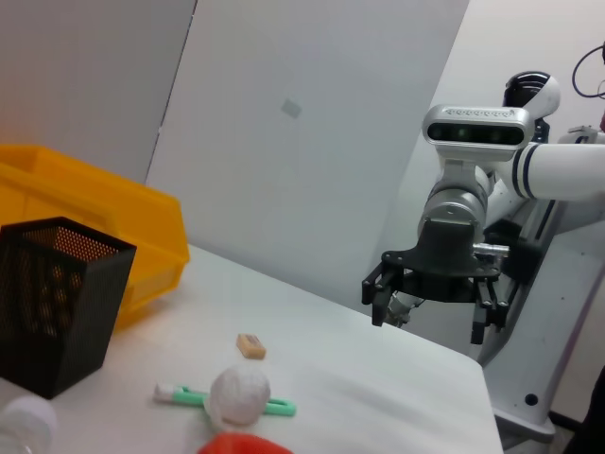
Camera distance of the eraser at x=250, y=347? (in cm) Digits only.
59.7

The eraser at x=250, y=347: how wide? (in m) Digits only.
0.031

